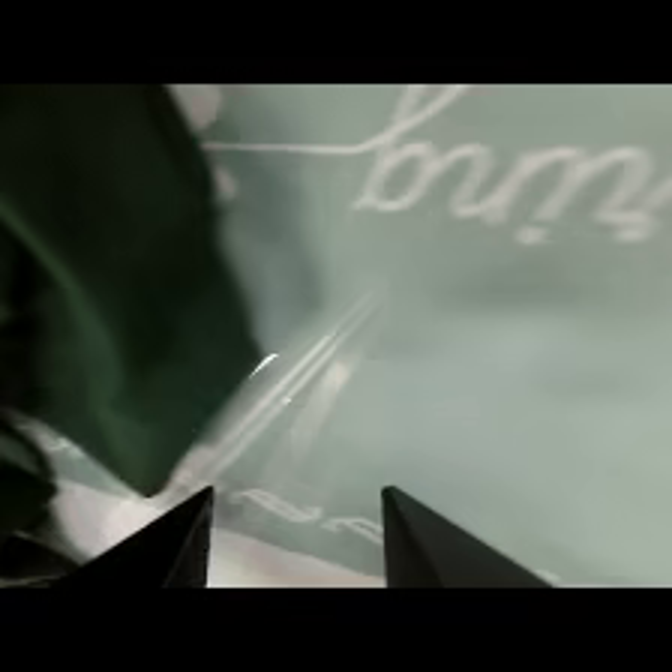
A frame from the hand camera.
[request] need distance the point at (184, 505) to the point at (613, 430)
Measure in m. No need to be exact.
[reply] Around 0.11 m, point to point.
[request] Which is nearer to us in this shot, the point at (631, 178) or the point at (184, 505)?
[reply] The nearer one is the point at (631, 178).
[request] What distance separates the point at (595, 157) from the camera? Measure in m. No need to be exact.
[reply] I'd estimate 0.14 m.
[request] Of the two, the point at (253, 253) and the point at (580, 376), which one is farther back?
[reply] Farther: the point at (253, 253)
